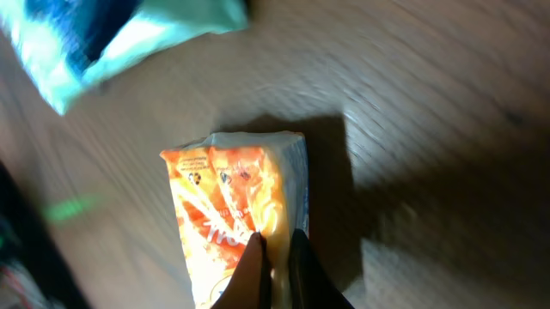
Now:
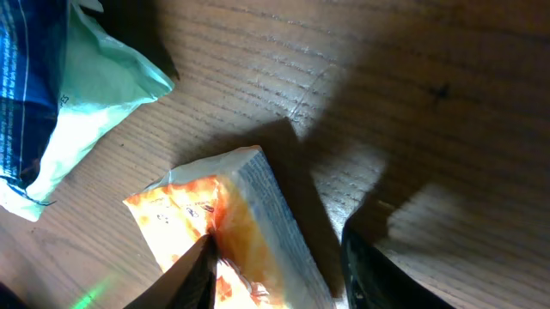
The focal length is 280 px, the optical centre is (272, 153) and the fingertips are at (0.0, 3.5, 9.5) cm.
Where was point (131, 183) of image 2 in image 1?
[163, 111]
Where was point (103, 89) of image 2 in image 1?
[184, 2]
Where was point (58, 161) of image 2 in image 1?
[107, 61]
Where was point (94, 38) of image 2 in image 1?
out of view
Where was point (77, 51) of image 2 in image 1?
out of view
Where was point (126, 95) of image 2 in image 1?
[199, 17]
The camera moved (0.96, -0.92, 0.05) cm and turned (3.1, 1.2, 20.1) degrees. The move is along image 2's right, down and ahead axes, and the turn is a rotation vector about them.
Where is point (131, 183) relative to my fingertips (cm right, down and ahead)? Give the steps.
Same point in image 1: (163, 111)
Lens distortion: small
Without the rotation = (163, 111) rotated by (-3.1, -1.2, -20.1) degrees = (151, 167)
Parallax in x = 151 - 131 = 20 px
Pixels from centre = 151 - 272 = -121 px
Depth = (focal length * move right - pixels from centre * move ahead) / parallax = (280 * 0.96 - (-121) * 0.05) / 20 = (268.8 - (-6.05)) / 20 = 274.85 / 20 = 13.7 cm
Right of the camera = (x - centre x) * depth / focal length = (131 - 272) * 13.7 / 280 = -6.9 cm
Down from the camera = (y - centre y) * depth / focal length = (183 - 153) * 13.7 / 280 = 1.5 cm
Offset = (right, down, depth) - fingertips = (-6.9, 1.5, 13.7) - (0.0, 3.5, 9.5) = (-6.9, -2.0, 4.2) cm
Is that point where the fingertips would close? no
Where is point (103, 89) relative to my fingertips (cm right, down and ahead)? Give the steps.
Same point in image 1: (184, 2)
Lens distortion: small
Without the rotation = (184, 2) rotated by (-3.1, -1.2, -20.1) degrees = (136, 59)
Parallax in x = 136 - 103 = 33 px
Pixels from centre = 136 - 272 = -136 px
Depth = (focal length * move right - pixels from centre * move ahead) / parallax = (280 * 0.96 - (-136) * 0.05) / 33 = (268.8 - (-6.8)) / 33 = 275.6 / 33 = 8.4 cm
Right of the camera = (x - centre x) * depth / focal length = (103 - 272) * 8.4 / 280 = -5.1 cm
Down from the camera = (y - centre y) * depth / focal length = (89 - 153) * 8.4 / 280 = -1.9 cm
Offset = (right, down, depth) - fingertips = (-5.1, -1.9, 8.4) - (0.0, 3.5, 9.5) = (-5.1, -5.4, -1.1) cm
Is that point where the fingertips would close? no
